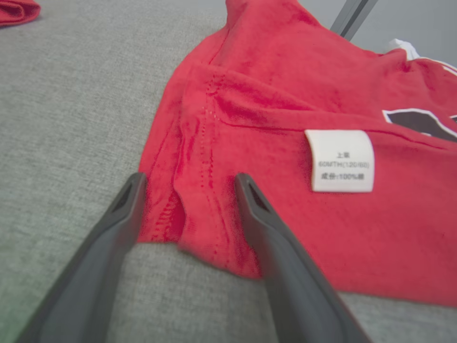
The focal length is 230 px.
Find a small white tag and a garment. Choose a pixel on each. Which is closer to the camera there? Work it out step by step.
Small white tag: pixel (342, 149), depth ~ 10.3 cm
Garment: pixel (275, 80), depth ~ 14.3 cm
Compare the depths: 10.3 < 14.3
Closer: small white tag
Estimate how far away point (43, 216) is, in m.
0.08
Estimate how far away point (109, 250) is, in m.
0.07
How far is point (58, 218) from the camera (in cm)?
8.3
